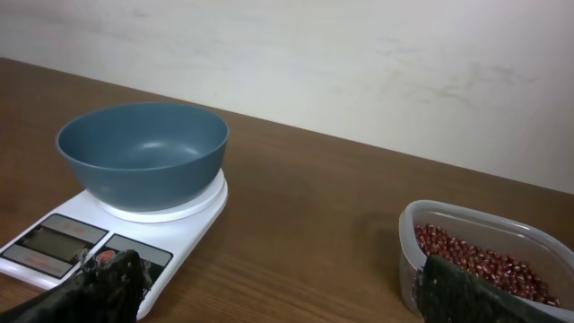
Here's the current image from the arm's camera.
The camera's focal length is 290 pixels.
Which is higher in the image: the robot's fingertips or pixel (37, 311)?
In the image, the robot's fingertips appear higher than pixel (37, 311).
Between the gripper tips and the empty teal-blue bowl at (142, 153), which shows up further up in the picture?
The empty teal-blue bowl at (142, 153) is further up in the picture.
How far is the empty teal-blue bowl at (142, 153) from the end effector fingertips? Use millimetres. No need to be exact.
The empty teal-blue bowl at (142, 153) lies roughly 342 millimeters from the fingertips.
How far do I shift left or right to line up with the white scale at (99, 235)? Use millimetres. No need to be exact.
Centering the tool tip on the white scale at (99, 235) calls for a sideways translation of 183 millimeters left.
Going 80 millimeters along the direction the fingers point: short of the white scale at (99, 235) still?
yep
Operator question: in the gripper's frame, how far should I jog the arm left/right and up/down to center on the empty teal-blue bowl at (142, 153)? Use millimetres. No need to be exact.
The sideways and vertical offset from the gripper's axis to the empty teal-blue bowl at (142, 153) is 188 millimeters left and 78 millimeters down.
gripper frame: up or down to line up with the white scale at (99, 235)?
To aim directly at the white scale at (99, 235), the end effector must shift, in its own frame, down.
